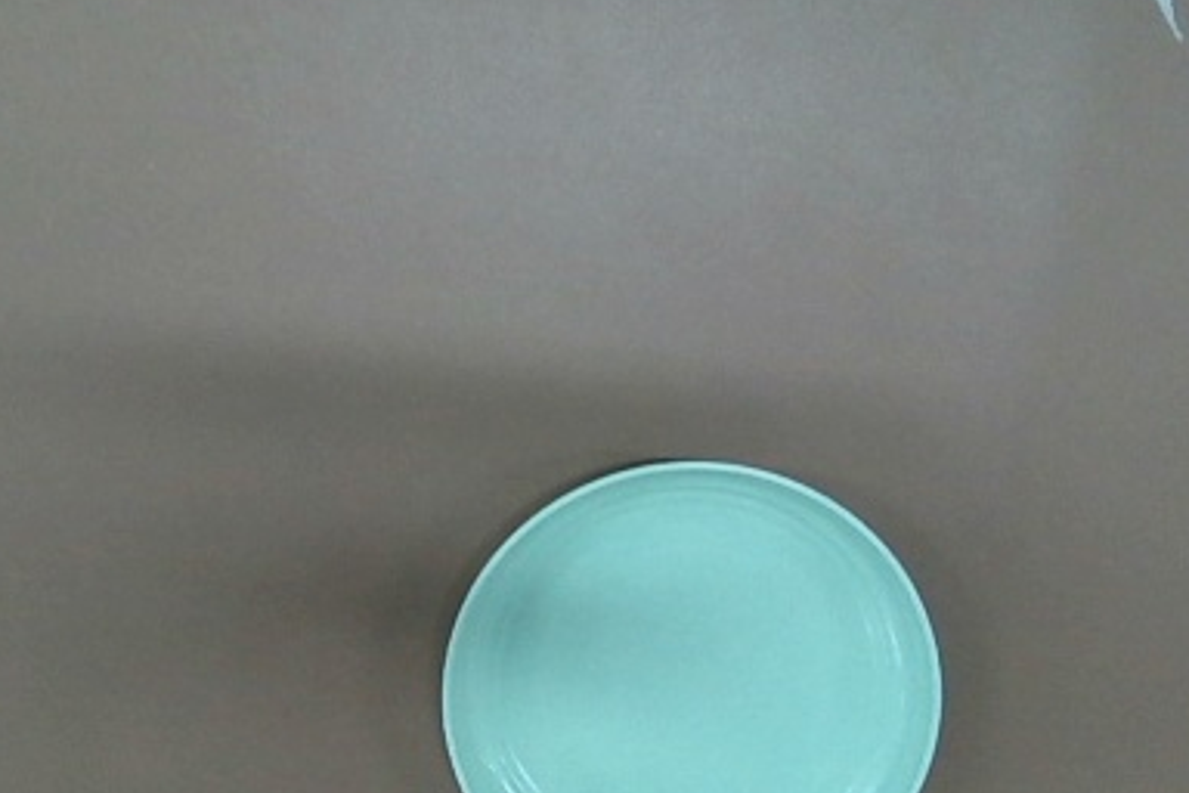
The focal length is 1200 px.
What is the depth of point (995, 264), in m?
0.468
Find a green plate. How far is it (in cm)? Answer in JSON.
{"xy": [695, 661], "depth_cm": 49.3}
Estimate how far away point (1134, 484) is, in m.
0.480
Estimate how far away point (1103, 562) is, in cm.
48.5
